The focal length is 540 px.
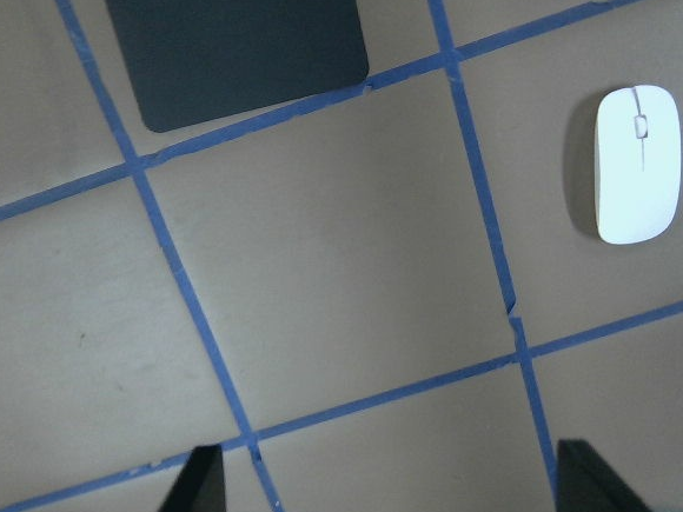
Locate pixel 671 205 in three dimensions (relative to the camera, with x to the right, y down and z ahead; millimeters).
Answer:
(240, -37, 390)

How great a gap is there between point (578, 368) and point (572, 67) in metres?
0.239

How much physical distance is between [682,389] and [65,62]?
1.786ft

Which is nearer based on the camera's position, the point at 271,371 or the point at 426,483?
the point at 271,371

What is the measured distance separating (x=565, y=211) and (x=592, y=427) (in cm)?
19.5

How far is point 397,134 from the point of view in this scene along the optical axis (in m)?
0.395

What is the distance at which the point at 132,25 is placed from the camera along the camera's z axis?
374 mm

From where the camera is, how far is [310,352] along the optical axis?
0.443 m

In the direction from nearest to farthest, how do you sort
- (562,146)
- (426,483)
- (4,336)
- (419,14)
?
(419,14)
(562,146)
(4,336)
(426,483)

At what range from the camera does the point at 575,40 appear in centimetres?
37.6

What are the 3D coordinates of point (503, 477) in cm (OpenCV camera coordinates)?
(14.3, 19.5, 47.8)

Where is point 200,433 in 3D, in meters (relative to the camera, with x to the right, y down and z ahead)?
(-0.119, 0.151, 0.464)

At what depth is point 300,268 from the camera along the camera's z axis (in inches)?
16.66

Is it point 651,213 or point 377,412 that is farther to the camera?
point 377,412

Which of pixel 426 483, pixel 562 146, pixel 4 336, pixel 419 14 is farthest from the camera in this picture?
pixel 426 483

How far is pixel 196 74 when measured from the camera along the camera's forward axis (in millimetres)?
382

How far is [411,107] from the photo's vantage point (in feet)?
1.276

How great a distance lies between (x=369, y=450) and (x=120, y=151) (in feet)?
1.029

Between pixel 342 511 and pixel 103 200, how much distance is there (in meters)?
0.333

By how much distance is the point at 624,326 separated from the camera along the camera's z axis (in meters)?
0.437

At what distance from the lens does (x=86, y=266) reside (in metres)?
0.422

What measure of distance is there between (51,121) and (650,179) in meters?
0.428

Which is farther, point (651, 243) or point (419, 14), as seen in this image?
point (651, 243)
